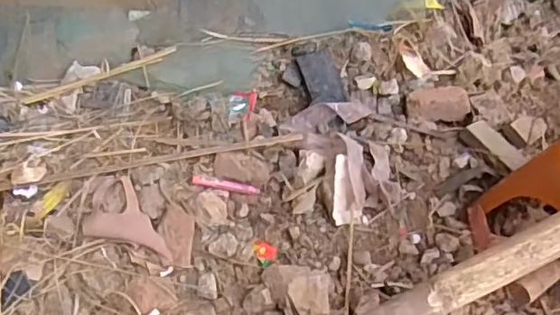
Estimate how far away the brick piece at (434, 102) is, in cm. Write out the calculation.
Edges: (406, 104), (470, 104)
True size ≈ 10.3 cm
Size in the image = 470 − 406 = 64 px
Focal length ≈ 580 px
Depth = focal length × true size ÷ size in the image = 580 × 10.3 ÷ 64 = 93.3 cm
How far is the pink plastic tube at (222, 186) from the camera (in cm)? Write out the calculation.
Edges: (191, 179), (260, 192)
True size ≈ 10.2 cm
Size in the image = √((260 − 191)² + (192 − 179)²) = 70 px
Depth = focal length × true size ÷ size in the image = 580 × 10.2 ÷ 70 = 84.5 cm
